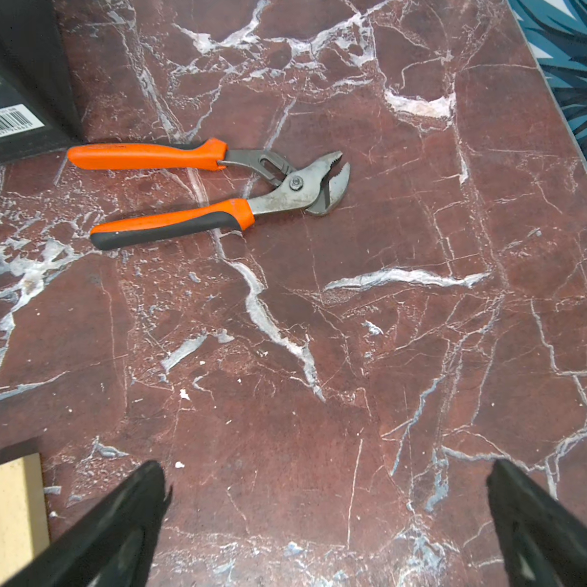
**Question:** Across and up/down, how far is the yellow bar at (5,490) from where the TCP is pointing?
**Answer:** Left 184 mm and down 92 mm.

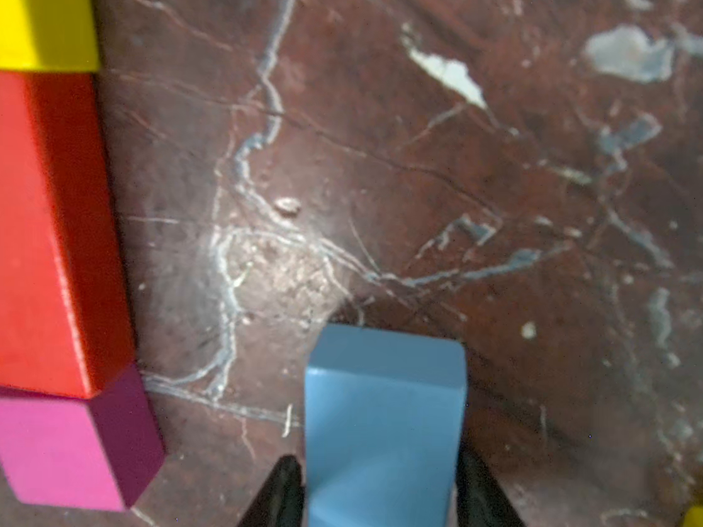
**Question:** Across and up/down, how far is the magenta cube at (78,451) from where the TCP is pointing?
**Answer:** Left 66 mm and up 6 mm.

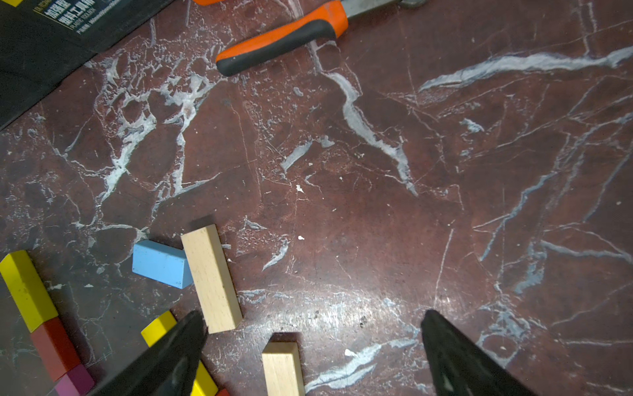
**Question:** Across and up/down, how far is the red block at (58,353) from where the TCP is pointing?
**Answer:** Left 294 mm and down 180 mm.

